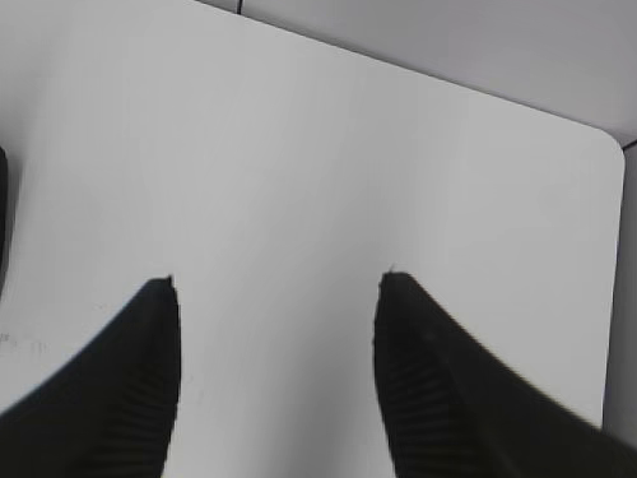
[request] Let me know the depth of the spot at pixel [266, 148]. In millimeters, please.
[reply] 519 millimeters
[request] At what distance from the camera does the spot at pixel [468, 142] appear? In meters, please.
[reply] 0.552 meters
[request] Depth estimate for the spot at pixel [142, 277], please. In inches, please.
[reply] 19.0 inches
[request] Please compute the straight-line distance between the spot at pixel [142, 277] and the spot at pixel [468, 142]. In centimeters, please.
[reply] 30.0 centimeters
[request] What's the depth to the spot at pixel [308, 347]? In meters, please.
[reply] 0.495 meters
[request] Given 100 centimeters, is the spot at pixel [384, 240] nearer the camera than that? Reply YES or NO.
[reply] YES
